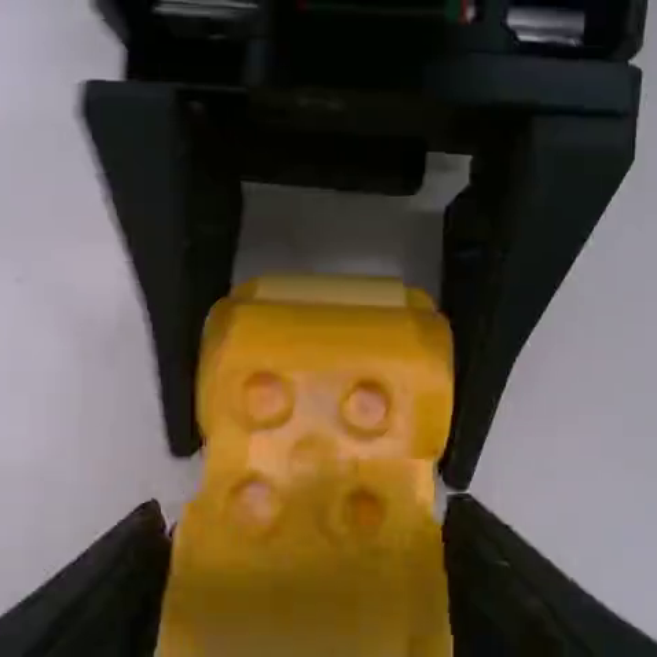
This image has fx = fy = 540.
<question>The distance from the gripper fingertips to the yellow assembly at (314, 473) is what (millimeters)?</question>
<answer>10</answer>
